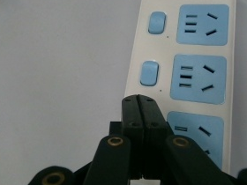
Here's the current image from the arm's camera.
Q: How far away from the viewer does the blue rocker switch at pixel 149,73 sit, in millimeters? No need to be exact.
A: about 136 millimeters
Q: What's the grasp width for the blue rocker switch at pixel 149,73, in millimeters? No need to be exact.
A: about 11 millimeters
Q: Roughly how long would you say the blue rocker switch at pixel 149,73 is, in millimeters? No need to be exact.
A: about 19 millimeters
